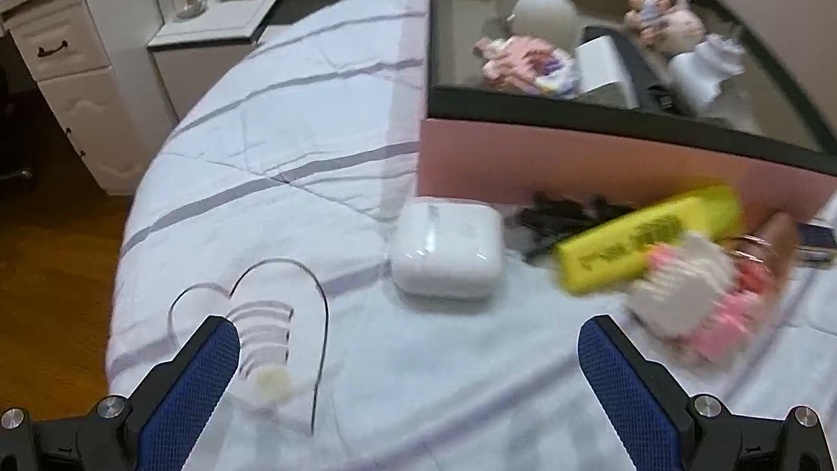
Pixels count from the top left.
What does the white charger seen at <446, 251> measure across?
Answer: around 4.2 centimetres
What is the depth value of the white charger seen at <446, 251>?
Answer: around 14.7 centimetres
